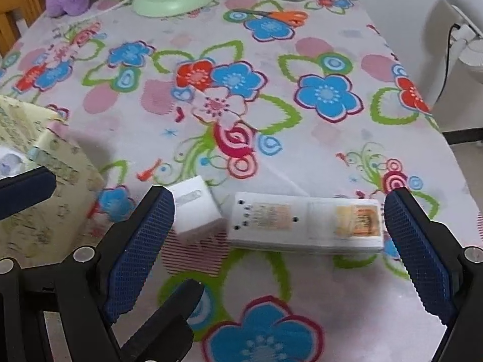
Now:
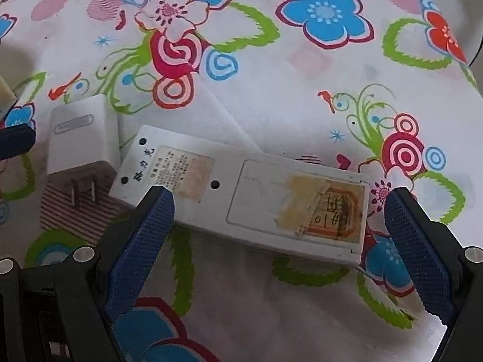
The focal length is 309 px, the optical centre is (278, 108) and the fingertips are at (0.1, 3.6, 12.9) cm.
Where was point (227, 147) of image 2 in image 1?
[293, 197]
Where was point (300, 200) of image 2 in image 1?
[345, 219]
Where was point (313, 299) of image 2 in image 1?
[362, 275]
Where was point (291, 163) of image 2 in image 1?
[333, 200]
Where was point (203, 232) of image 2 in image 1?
[292, 249]
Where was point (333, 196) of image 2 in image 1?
[361, 213]
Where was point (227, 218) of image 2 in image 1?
[308, 236]
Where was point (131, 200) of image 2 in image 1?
[247, 238]
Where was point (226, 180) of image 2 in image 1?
[301, 215]
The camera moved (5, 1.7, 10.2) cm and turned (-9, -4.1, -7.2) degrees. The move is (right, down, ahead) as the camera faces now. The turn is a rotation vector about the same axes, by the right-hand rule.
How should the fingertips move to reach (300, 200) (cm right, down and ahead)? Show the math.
Match in image 1: (345, 219)
Lens distortion: too large to triangulate
Depth ≈ 13.1 cm
Right of the camera = (x − centre x) × depth ÷ focal length = (300 − 278) × 13.1 ÷ 309 = 0.9 cm
Down from the camera = (y − centre y) × depth ÷ focal length = (200 − 108) × 13.1 ÷ 309 = 3.9 cm
From the fingertips = (right, down, depth) − fingertips = (0.9, 3.9, 13.1) − (0.1, 3.6, 12.9) = (0.8, 0.3, 0.2) cm
Between the fingers? yes
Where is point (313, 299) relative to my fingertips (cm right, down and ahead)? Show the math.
Match in image 1: (362, 275)
Lens distortion: too large to triangulate
Depth ≈ 12.2 cm
Right of the camera ≈ 1.6 cm
Down from the camera ≈ 8.8 cm
From the fingertips = (right, down, depth) − fingertips = (1.6, 8.8, 12.2) − (0.1, 3.6, 12.9) = (1.5, 5.2, -0.7) cm
Between the fingers? no
